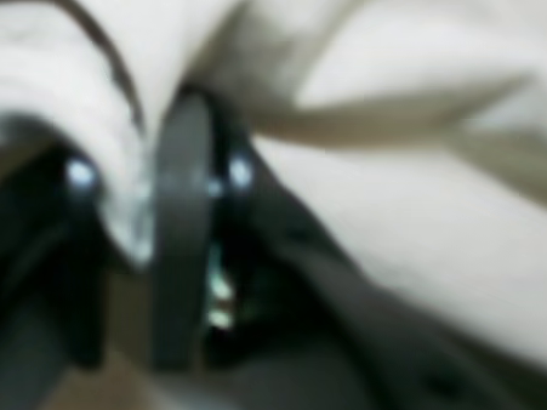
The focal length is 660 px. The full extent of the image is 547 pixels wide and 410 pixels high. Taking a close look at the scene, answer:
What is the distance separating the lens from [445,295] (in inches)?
8.67

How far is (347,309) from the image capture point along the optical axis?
0.255 ft

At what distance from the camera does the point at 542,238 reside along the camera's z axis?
0.227 meters

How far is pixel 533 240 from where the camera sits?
0.741 feet

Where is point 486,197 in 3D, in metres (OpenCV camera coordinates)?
(0.065, -0.003, 0.223)

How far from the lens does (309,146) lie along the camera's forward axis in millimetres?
209

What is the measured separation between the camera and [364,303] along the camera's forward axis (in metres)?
0.080

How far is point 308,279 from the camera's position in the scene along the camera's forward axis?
81mm

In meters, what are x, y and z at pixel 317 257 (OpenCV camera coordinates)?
(0.005, 0.007, 0.087)

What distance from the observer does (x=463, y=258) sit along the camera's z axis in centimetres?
22.0

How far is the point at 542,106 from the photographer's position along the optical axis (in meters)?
0.214

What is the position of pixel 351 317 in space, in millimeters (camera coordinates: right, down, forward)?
(8, 12, 77)
